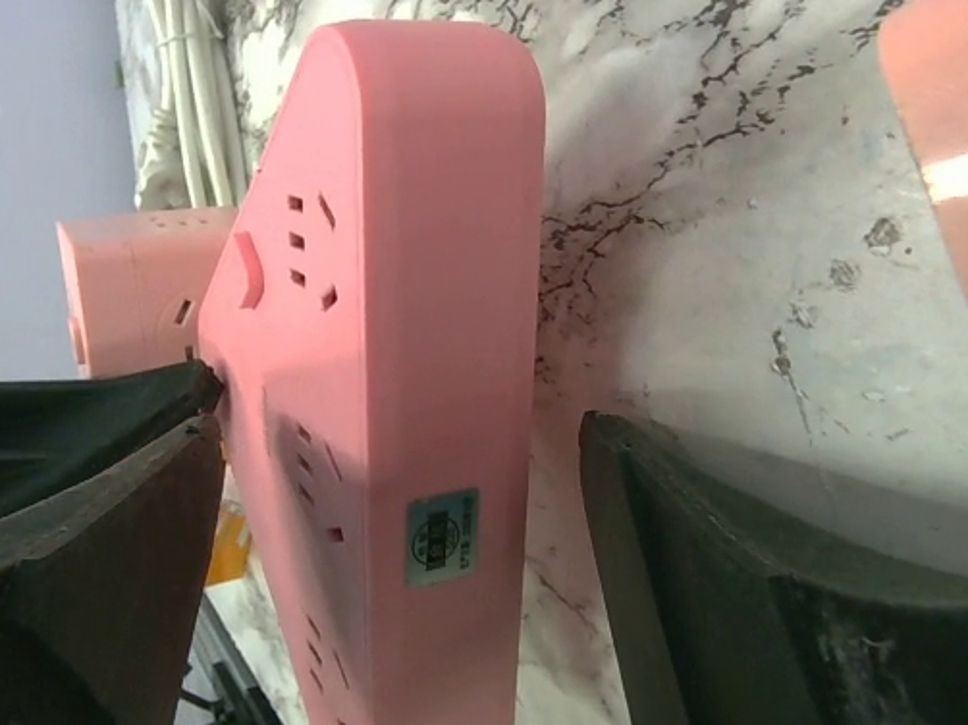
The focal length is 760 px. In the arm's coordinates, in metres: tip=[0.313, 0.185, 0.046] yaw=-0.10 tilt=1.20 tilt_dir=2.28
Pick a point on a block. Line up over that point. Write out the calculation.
Block: at (394, 313)
Spot straight below the gripper: (408, 436)
Error right in the picture ≈ 0.039 m
Error up in the picture ≈ 0.030 m
Picture right, in the arm's axes = (cos(yaw), sin(yaw)) = (cos(-0.10), sin(-0.10)) = (0.995, -0.100)
Picture up, in the arm's axes = (-sin(yaw), cos(yaw)) = (0.100, 0.995)
Move = error right · picture right + error up · picture up = 0.039 · (0.995, -0.100) + 0.030 · (0.100, 0.995) = (0.042, 0.026) m
Target = tip + move = (0.313, 0.185) + (0.042, 0.026) = (0.355, 0.211) m
Length of the move = √(0.042² + 0.026²) = 0.049 m
Lined up before moving (within 0.02 m)? 0.049 ≥ 0.02, so no
